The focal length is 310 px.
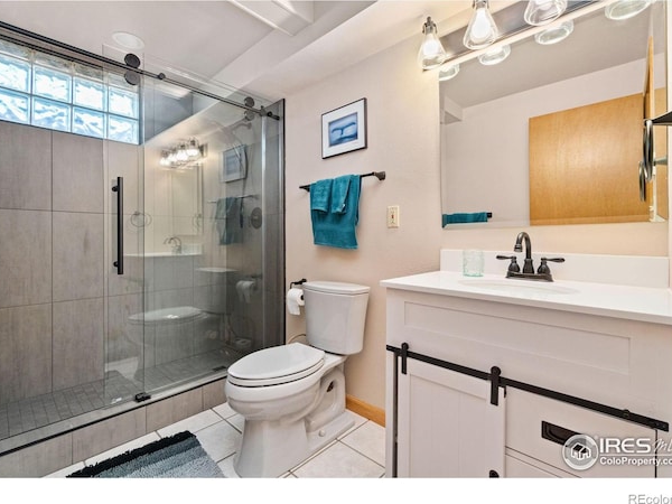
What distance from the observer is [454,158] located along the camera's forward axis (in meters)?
1.48

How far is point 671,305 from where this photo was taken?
74 centimetres

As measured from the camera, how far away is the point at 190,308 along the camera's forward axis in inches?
81.3

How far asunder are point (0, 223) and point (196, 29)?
1559mm

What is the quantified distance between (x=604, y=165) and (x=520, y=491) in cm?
112

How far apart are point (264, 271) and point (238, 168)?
0.75m

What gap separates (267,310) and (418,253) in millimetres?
1247

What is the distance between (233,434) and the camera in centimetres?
164

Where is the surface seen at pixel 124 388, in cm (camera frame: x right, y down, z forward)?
(-118, 76, 177)

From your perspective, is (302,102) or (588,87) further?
(302,102)

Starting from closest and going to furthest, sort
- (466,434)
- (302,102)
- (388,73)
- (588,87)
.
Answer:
(466,434) → (588,87) → (388,73) → (302,102)

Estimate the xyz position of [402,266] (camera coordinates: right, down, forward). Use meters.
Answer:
(0.35, 0.07, 1.62)

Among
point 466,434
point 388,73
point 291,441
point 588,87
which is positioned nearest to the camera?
point 466,434

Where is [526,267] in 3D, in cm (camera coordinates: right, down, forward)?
(74, 6, 119)

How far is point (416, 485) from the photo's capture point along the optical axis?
0.66 meters

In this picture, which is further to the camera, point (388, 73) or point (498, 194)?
point (388, 73)

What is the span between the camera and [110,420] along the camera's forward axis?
155cm

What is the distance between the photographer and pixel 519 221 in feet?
4.28

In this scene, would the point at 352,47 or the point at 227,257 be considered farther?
the point at 227,257

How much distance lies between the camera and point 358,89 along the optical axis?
1789 mm

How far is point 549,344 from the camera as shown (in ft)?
2.62

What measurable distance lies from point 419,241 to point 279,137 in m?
1.35

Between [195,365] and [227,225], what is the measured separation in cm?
94
